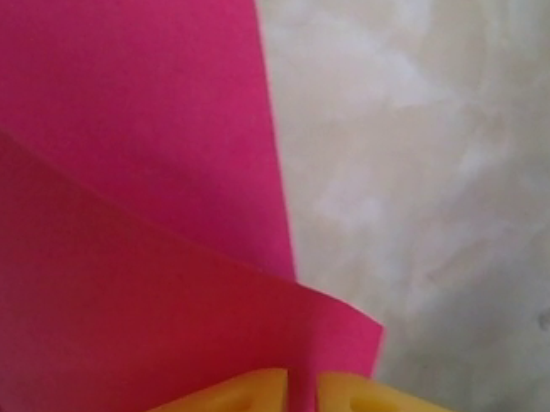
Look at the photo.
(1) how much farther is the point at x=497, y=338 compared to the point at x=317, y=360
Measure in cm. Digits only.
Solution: 6.8
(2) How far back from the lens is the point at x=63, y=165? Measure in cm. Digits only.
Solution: 9.2
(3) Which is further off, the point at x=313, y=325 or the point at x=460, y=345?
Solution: point at x=460, y=345
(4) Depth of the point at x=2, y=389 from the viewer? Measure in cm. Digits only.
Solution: 9.3
